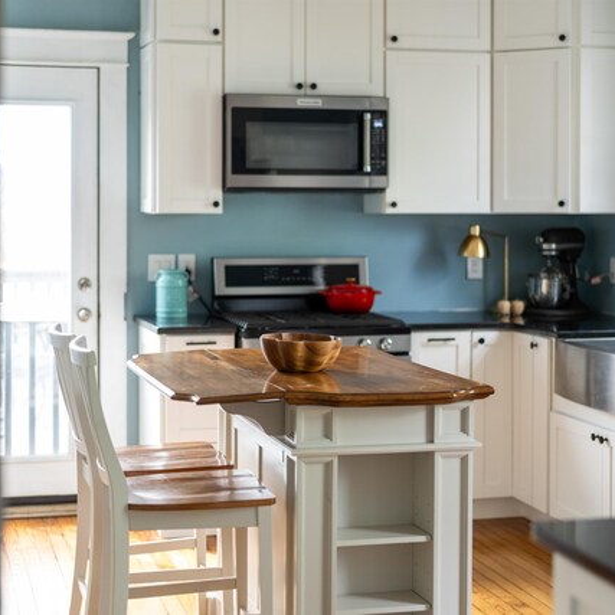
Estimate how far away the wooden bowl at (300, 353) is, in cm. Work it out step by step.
Opposite edges: (260, 347), (341, 347)
Real size ≈ 22.6 cm
Apparent size = 341 - 260 = 81 px
Focal length ≈ 1250 px
Distance = focal length · real size / apparent size = 1250 · 22.6 / 81 = 348.8 cm
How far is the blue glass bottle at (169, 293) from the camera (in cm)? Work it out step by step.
Opposite edges: (170, 268), (170, 324)
Real size ≈ 23.2 cm
Apparent size = 324 - 268 = 56 px
Distance = focal length · real size / apparent size = 1250 · 23.2 / 56 = 517.9 cm
